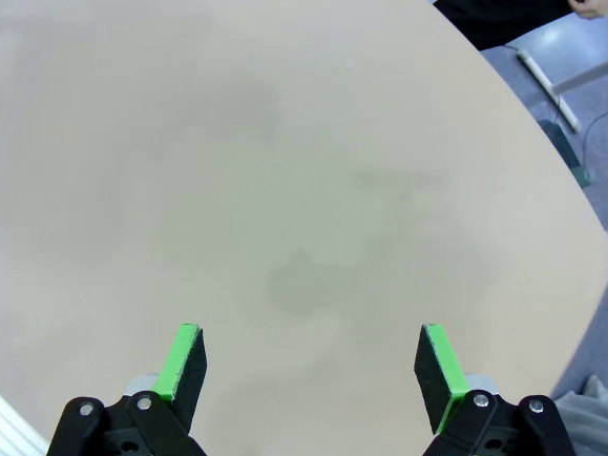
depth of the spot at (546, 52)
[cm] The camera is 156.1 cm from the spot at (546, 52).
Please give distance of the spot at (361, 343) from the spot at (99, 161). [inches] Straight line: 10.7 in.
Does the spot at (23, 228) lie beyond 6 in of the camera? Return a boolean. True
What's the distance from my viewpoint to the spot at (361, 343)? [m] It's about 0.320 m away.
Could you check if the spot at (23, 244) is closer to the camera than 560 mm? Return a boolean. True
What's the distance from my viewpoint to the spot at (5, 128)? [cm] Somewhere near 25.8 cm.
